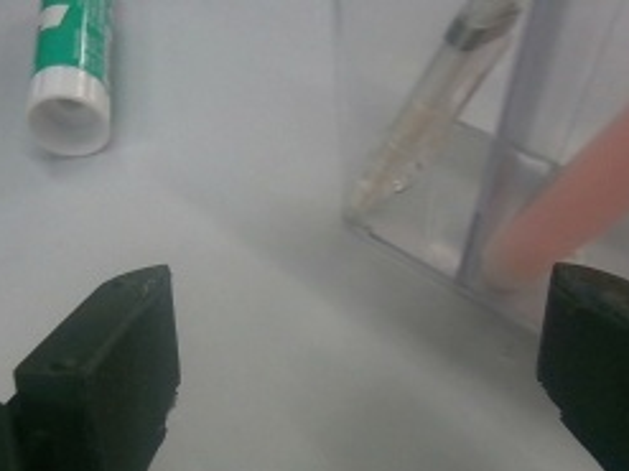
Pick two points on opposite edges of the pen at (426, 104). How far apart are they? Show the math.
True span ≈ 1.3 cm
Opposite edges: (410, 94), (453, 122)
Span in the image = √((453 − 410)² + (122 − 94)²) = 51 px
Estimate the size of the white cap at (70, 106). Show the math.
True span ≈ 2.7 cm
Opposite edges: (70, 67), (70, 154)
Span in the image = 154 − 67 = 87 px
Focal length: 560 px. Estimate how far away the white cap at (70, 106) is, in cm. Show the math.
Distance from the camera = focal length × true span / span in the image = 560 × 2.7 / 87 = 17.4 cm
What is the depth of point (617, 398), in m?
0.081
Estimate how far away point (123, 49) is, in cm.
21.6
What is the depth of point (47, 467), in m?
0.070
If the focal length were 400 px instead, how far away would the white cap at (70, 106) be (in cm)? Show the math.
Distance from the camera = focal length × true span / span in the image = 400 × 2.7 / 87 = 12.4 cm
